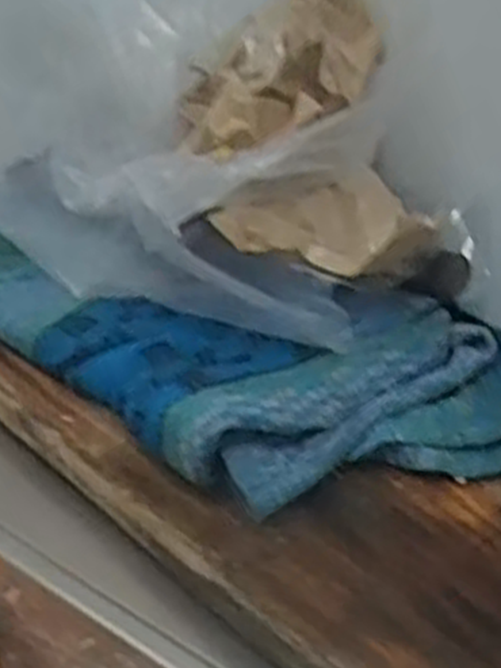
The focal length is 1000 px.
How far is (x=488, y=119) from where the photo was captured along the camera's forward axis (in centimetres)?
55.5

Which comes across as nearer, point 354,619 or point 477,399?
point 354,619

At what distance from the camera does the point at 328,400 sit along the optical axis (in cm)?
48.8

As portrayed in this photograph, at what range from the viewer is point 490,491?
0.473 metres

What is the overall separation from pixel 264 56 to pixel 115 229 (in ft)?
0.465

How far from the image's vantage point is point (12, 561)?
1.302 feet

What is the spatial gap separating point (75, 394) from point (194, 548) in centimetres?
12.4

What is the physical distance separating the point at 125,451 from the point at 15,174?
22.3 centimetres

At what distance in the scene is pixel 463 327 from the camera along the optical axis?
54.7 cm

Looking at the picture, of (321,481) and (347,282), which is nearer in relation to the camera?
(321,481)

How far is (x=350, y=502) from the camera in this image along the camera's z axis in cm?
46.7

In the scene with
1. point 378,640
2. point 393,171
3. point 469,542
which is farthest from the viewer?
point 393,171

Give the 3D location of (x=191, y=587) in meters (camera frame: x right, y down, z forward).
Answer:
(-0.027, 0.117, 0.455)

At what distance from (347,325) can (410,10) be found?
7.50 inches

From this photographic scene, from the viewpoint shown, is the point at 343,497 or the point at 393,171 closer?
the point at 343,497

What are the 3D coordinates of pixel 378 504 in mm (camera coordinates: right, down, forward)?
(60, 80, 462)

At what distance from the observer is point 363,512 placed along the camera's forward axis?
0.457 metres

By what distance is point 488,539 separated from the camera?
1.455ft

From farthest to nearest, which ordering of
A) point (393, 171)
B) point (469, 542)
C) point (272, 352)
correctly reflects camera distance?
point (393, 171), point (272, 352), point (469, 542)

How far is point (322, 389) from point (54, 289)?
0.170m

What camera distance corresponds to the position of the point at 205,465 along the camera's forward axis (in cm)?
44.6

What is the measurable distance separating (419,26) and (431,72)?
0.025 meters

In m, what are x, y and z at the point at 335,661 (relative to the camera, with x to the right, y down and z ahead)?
(0.034, 0.132, 0.390)
